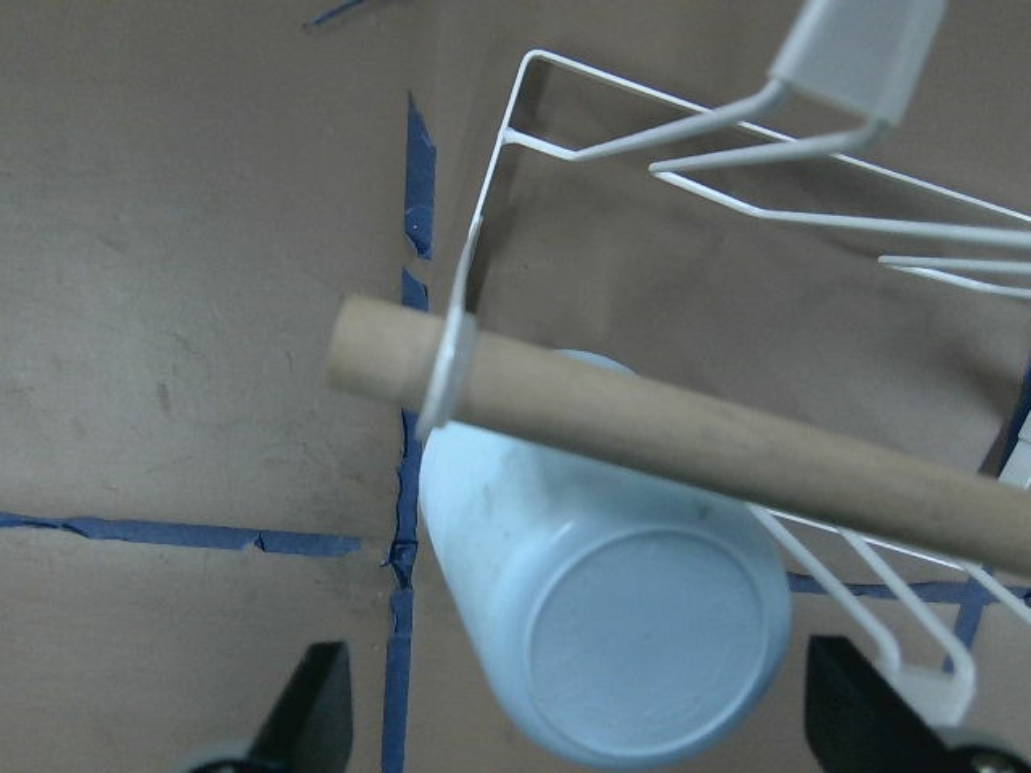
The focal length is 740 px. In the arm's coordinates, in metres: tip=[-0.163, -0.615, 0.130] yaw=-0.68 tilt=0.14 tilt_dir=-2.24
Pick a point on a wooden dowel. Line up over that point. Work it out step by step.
Wooden dowel: pixel (532, 393)
Going straight down, the gripper lands at: (575, 661)
Offset right in the image ≈ -0.010 m
Offset up in the image ≈ 0.071 m
Image right, in the arm's axes = (cos(yaw), sin(yaw)) = (cos(-0.68), sin(-0.68)) = (0.778, -0.629)
Image up, in the arm's axes = (-sin(yaw), cos(yaw)) = (0.629, 0.778)
Move = offset right * image right + offset up * image up = -0.010 * (0.778, -0.629) + 0.071 * (0.629, 0.778) = (0.037, 0.062) m
Target = tip + move = (-0.163, -0.615) + (0.037, 0.062) = (-0.126, -0.553) m
Length of the move = sqrt(0.037^2 + 0.062^2) = 0.072 m
Lined up to begin with (within 0.02 m)? 0.072 >= 0.02, so no
